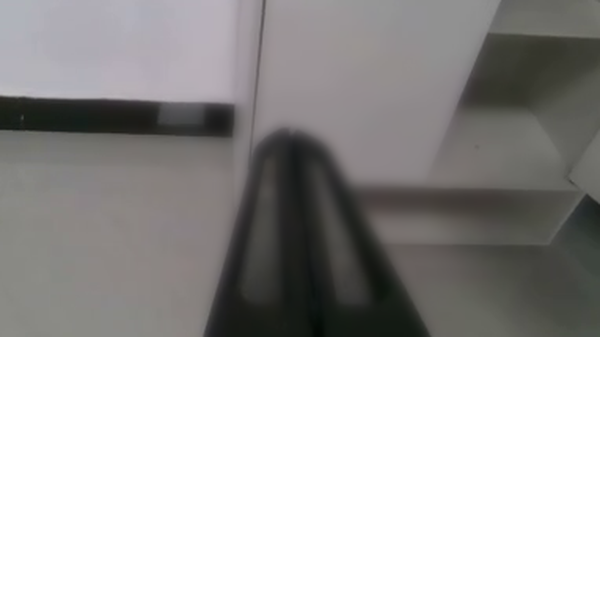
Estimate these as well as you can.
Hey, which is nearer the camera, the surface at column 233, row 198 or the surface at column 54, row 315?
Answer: the surface at column 54, row 315
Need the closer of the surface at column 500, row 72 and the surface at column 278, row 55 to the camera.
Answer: the surface at column 278, row 55
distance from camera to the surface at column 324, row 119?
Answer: about 69.3 centimetres
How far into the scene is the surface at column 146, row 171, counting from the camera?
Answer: about 91.8 centimetres
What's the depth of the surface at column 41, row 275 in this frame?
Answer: about 73.4 centimetres
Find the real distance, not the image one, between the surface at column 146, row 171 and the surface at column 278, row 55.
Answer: about 42.0 centimetres
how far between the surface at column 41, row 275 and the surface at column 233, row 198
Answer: about 34.0 centimetres
